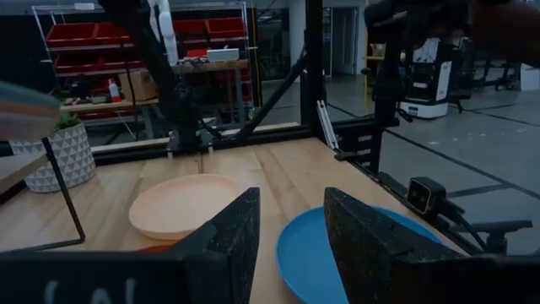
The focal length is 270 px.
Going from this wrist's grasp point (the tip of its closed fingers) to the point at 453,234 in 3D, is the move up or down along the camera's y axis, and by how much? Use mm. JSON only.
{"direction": "down", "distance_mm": 91}

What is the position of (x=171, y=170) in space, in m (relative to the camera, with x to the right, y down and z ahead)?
(-0.237, 0.037, 0.646)

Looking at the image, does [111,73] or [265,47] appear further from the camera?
[265,47]

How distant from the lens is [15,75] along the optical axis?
3251 mm

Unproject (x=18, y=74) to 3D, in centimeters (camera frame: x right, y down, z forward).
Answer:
(-305.0, -96.4, 326.6)

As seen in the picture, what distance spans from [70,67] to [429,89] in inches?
178.57

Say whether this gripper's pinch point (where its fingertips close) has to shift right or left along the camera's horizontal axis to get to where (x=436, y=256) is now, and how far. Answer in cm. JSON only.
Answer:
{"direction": "right", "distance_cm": 2.5}

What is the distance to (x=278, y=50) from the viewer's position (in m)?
4.90

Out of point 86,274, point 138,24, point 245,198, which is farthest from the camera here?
point 138,24

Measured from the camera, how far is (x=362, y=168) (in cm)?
59.6

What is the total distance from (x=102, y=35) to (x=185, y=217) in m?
3.92

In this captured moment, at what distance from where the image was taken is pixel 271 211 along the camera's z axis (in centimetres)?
46.0

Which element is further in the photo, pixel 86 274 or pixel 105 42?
pixel 105 42

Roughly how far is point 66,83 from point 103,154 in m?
3.42

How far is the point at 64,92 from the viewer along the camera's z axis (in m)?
2.82

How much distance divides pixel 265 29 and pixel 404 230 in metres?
5.18

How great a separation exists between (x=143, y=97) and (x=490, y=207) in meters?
2.82

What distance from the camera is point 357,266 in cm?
7.7

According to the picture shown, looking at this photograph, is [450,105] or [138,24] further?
[450,105]

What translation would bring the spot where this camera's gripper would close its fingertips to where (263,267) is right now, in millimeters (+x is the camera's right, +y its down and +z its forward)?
(-20, 122, 233)

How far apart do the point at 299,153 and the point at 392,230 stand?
0.63 metres

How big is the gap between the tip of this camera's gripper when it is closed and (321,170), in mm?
501

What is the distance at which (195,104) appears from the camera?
0.71 m

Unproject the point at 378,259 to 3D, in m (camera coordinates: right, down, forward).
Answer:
(0.026, 0.025, 0.065)

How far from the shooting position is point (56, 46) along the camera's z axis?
10.995ft

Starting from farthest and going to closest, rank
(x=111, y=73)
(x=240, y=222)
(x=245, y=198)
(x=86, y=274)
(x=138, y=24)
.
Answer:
(x=111, y=73) > (x=138, y=24) > (x=245, y=198) > (x=240, y=222) > (x=86, y=274)

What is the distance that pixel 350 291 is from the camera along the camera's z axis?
83 mm
